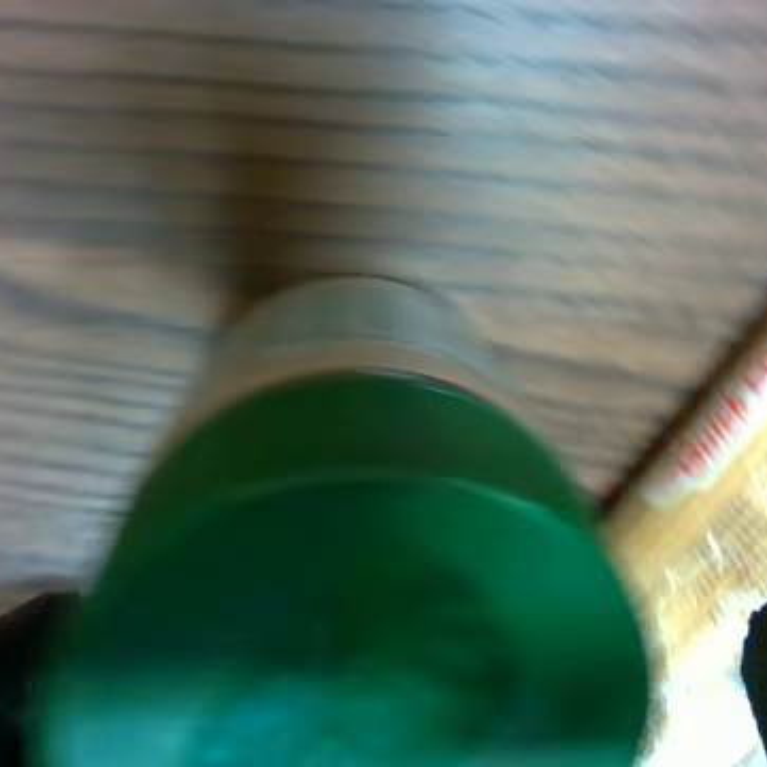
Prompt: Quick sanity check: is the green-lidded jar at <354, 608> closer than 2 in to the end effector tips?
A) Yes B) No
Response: A

